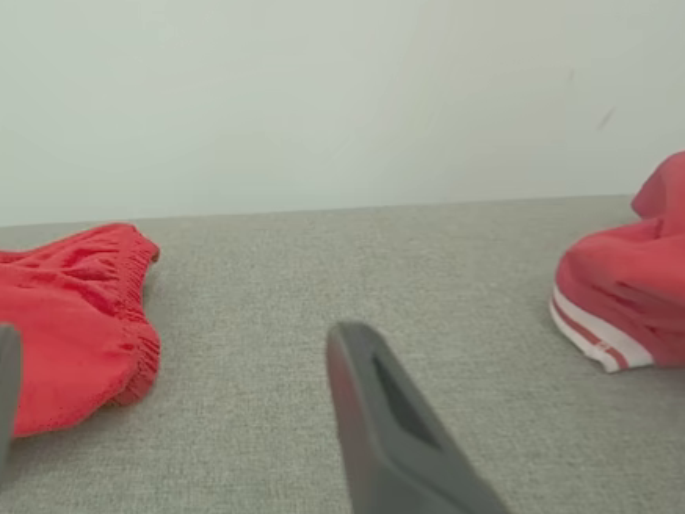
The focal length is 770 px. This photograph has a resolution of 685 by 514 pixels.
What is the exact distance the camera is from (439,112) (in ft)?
2.171

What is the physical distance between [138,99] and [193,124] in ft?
0.164

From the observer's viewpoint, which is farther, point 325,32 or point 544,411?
point 325,32

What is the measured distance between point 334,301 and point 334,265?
41 millimetres

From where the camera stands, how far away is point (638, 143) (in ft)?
2.281

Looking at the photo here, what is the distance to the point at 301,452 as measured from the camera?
283 millimetres

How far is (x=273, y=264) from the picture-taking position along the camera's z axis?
41.8 cm

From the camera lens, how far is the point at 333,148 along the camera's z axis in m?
0.664

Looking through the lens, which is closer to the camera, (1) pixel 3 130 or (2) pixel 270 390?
(2) pixel 270 390

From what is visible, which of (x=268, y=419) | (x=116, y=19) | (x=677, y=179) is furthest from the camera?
(x=116, y=19)

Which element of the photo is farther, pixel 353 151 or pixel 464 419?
pixel 353 151

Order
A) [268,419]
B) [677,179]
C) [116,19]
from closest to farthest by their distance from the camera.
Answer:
1. [268,419]
2. [677,179]
3. [116,19]

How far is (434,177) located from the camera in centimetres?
68.6

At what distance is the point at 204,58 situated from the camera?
61.9 cm

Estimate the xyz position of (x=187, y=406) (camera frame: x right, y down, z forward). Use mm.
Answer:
(-62, 61, 304)

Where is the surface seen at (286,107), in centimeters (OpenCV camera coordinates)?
(-4.7, -12.3, 64.4)

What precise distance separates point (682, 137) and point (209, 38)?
0.391 m

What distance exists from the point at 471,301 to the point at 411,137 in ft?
1.020

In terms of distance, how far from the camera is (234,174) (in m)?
0.662

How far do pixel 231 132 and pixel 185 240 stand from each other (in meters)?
0.213

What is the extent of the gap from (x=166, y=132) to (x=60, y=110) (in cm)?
9.2

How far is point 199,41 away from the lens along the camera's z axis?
614mm

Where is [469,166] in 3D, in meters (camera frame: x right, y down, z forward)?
(0.102, -0.074, 0.685)
